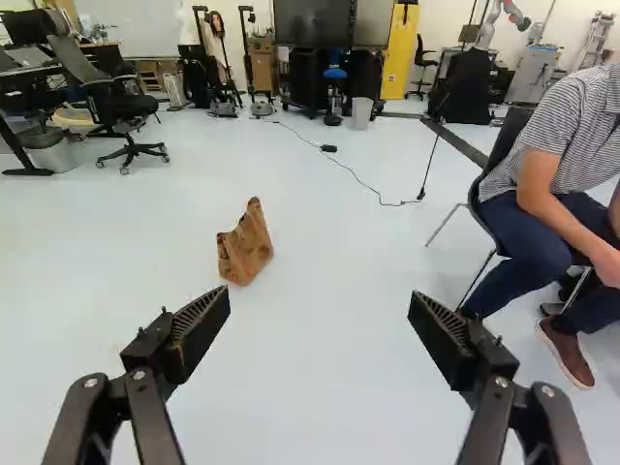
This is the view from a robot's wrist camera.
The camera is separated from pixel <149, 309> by 114.2 cm.
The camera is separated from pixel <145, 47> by 513.6 cm.
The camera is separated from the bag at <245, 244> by 122.7 cm.
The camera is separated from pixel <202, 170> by 238.7 cm.
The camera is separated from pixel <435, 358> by 14.2 cm.
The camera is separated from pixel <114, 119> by 199.4 cm.
